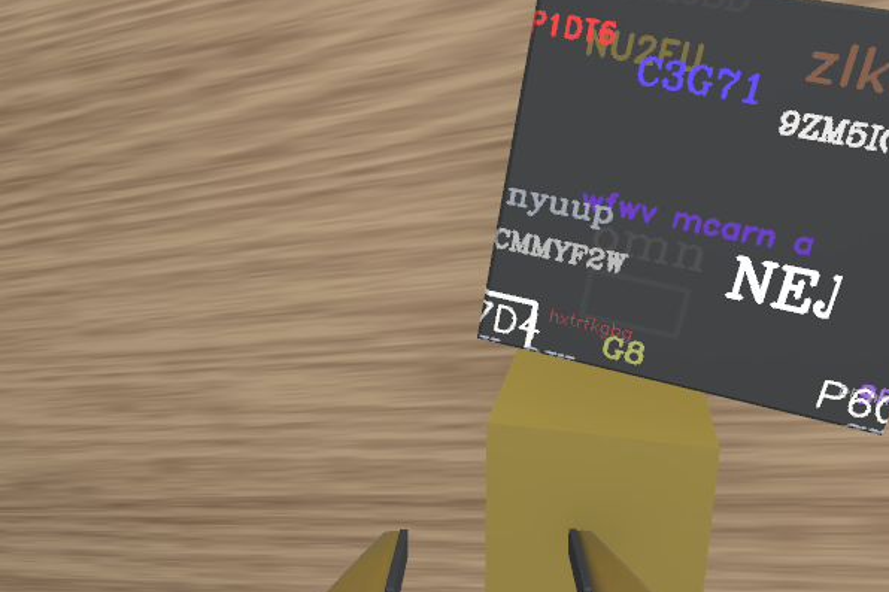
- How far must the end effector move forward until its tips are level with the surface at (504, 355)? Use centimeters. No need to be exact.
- Roughly 5 cm
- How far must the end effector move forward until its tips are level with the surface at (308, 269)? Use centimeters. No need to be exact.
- Roughly 6 cm
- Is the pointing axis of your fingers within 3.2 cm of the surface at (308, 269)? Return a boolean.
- False
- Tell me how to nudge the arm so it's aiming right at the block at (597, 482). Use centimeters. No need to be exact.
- Right 2 cm; up 1 cm
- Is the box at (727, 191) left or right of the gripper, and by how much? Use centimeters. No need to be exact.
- Right 4 cm
